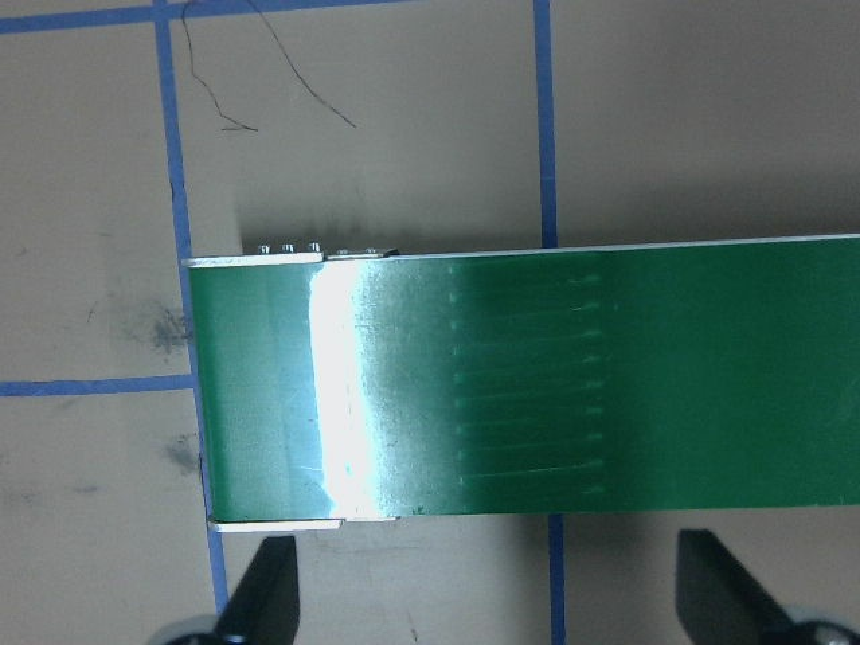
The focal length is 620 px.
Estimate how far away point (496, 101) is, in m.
0.397
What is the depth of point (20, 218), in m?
0.421
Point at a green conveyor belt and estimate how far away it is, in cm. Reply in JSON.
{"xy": [649, 376], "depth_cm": 34.8}
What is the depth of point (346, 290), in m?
0.348
